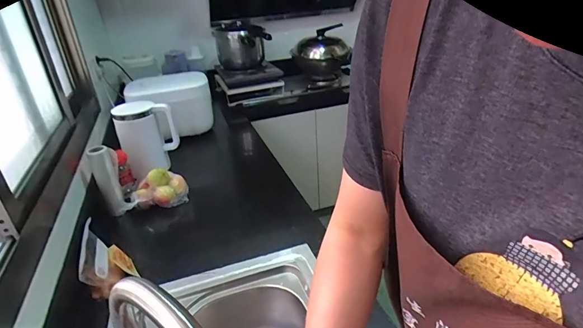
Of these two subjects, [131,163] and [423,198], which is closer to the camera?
[423,198]

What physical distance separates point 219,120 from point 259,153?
1.107ft

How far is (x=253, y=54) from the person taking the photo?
1.86m

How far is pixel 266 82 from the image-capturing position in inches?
72.87

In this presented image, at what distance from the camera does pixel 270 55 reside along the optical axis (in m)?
2.08

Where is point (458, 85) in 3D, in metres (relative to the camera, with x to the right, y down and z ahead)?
(0.108, -0.051, 0.239)

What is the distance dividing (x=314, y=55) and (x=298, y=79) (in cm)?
16.6

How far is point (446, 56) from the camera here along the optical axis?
24.7 cm

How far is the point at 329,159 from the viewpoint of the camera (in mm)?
2063

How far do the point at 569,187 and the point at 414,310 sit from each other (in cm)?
22.1

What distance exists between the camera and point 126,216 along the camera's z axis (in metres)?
1.04

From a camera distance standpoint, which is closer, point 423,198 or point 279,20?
point 423,198

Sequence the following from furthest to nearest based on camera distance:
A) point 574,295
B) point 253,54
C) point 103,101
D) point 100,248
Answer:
point 253,54 > point 103,101 > point 100,248 > point 574,295

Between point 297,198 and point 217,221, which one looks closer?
point 217,221

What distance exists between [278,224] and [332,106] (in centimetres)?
73.2

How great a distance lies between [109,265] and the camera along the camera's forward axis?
2.495 ft

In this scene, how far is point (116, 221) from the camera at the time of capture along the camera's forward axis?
102.6cm

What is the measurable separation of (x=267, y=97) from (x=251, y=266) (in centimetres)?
116.8

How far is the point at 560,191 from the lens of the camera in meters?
0.20

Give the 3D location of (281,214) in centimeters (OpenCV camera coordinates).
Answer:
(-6.0, 29.3, 213.2)

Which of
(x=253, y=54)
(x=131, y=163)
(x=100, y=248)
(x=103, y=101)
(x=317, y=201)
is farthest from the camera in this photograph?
(x=317, y=201)

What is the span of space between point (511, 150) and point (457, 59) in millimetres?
68

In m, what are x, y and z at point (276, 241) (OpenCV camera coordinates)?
(-0.083, 0.434, 2.062)
